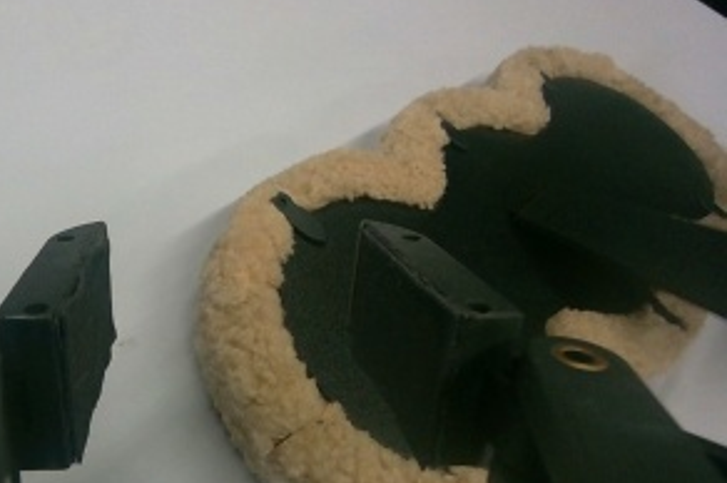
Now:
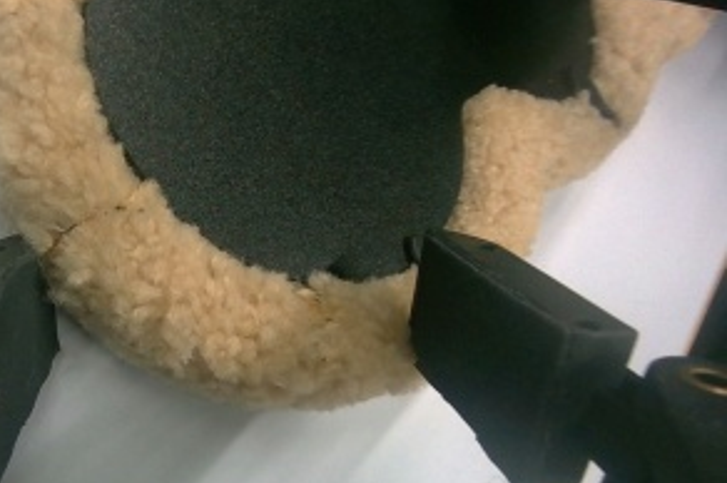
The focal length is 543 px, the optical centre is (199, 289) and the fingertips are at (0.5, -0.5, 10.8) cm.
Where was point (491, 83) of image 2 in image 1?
[565, 306]
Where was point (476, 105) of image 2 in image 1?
[556, 325]
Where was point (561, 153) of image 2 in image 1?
[636, 357]
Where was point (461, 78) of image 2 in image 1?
[540, 305]
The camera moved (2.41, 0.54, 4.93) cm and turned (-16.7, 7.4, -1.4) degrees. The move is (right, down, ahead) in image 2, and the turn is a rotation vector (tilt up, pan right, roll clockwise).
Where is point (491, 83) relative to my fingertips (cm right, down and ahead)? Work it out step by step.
Same point in image 1: (565, 306)
Lens distortion: small
Without the rotation = (565, 306) rotated by (16.7, -7.4, 1.4) degrees = (481, 157)
Parallax in y = 157 - 83 = 74 px
Pixels from centre = 157 - 289 = -132 px
Depth = (focal length · move down - pixels from centre · move ahead) / parallax = (543 · 0.54 - (-132) · 4.93) / 74 = (293.22 - (-650.76)) / 74 = 943.98 / 74 = 12.8 cm
Right of the camera = (x - centre x) · depth / focal length = (491 - 199) · 12.8 / 543 = 6.9 cm
Down from the camera = (y - centre y) · depth / focal length = (83 - 289) · 12.8 / 543 = -4.9 cm
From the fingertips = (right, down, depth) - fingertips = (6.9, -4.9, 12.8) - (0.5, -0.5, 10.8) = (6.4, -4.4, 2.0) cm
Is that point where the fingertips would close? no
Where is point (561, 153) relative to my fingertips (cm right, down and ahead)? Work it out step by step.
Same point in image 1: (636, 357)
Lens distortion: small
Without the rotation = (636, 357) rotated by (16.7, -7.4, 1.4) degrees = (532, 207)
Parallax in y = 207 - 153 = 54 px
Pixels from centre = 207 - 289 = -82 px
Depth = (focal length · move down - pixels from centre · move ahead) / parallax = (543 · 0.54 - (-82) · 4.93) / 54 = (293.22 - (-404.26)) / 54 = 697.48 / 54 = 12.9 cm
Right of the camera = (x - centre x) · depth / focal length = (561 - 199) · 12.9 / 543 = 8.6 cm
Down from the camera = (y - centre y) · depth / focal length = (153 - 289) · 12.9 / 543 = -3.2 cm
From the fingertips = (right, down, depth) - fingertips = (8.6, -3.2, 12.9) - (0.5, -0.5, 10.8) = (8.1, -2.7, 2.1) cm
Is that point where the fingertips would close? no
